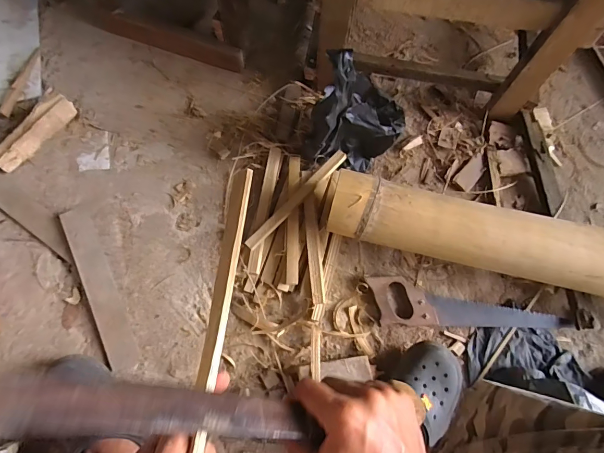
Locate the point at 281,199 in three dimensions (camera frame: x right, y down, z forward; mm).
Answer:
(-43, -57, 797)

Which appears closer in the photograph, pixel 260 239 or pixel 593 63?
pixel 260 239

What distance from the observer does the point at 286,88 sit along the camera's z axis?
868 mm

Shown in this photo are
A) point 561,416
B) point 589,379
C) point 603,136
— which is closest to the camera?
point 561,416

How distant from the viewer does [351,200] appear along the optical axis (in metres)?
0.647

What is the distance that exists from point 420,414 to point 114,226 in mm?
675

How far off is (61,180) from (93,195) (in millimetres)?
81

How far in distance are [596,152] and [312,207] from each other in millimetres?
641

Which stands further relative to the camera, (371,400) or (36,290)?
(36,290)

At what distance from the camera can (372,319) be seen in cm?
72.7

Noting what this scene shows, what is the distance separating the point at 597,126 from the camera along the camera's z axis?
859 mm

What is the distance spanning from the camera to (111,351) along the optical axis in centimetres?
69.0

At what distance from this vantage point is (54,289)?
0.732 meters

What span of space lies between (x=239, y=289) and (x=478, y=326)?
46.8cm

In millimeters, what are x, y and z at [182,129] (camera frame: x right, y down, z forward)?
(-271, -219, 859)

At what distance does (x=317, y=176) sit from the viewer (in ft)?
2.532

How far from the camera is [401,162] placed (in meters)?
0.825

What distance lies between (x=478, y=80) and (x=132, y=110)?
76.8cm

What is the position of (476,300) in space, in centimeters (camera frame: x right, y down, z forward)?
(34.5, 14.7, 74.8)

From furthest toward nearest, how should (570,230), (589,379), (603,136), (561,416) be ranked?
(603,136)
(589,379)
(570,230)
(561,416)

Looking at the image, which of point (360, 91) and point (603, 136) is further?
point (603, 136)

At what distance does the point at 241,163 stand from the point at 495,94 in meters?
0.569

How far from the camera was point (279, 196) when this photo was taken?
0.799m
